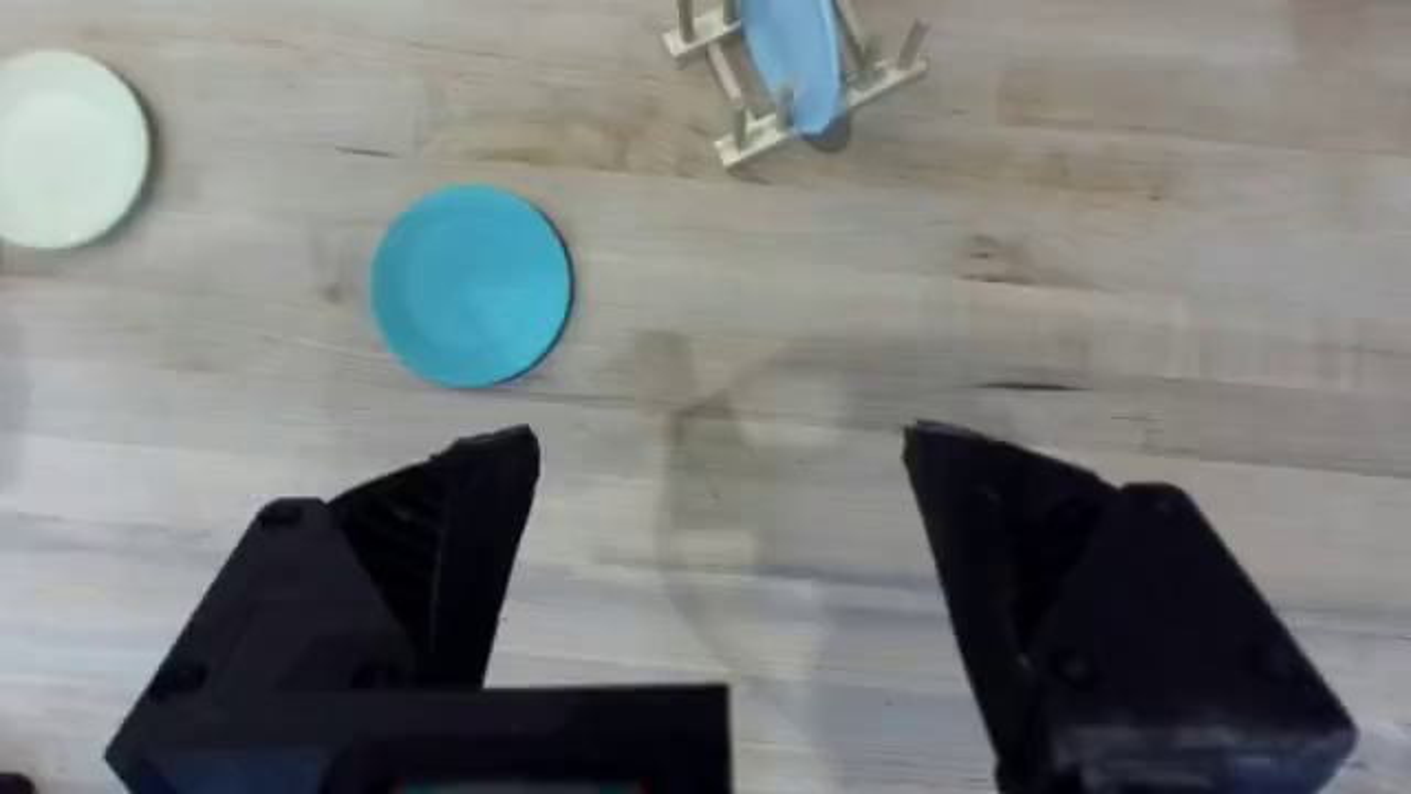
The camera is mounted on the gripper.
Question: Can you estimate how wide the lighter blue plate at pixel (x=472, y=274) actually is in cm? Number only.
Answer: 11.6

